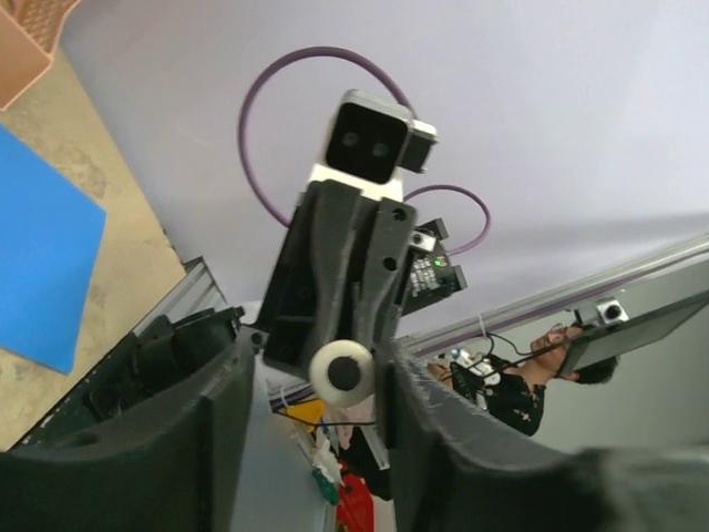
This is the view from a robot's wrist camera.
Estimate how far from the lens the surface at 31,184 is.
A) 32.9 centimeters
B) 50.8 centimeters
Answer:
B) 50.8 centimeters
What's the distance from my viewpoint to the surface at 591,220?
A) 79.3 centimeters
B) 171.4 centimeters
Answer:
A) 79.3 centimeters
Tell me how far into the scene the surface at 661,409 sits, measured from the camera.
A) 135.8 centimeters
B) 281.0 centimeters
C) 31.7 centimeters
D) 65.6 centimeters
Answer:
B) 281.0 centimeters
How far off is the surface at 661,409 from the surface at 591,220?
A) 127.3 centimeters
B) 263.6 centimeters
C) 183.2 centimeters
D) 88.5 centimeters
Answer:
B) 263.6 centimeters
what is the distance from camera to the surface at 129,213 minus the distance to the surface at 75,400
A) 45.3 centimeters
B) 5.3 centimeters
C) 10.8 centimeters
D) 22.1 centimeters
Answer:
D) 22.1 centimeters
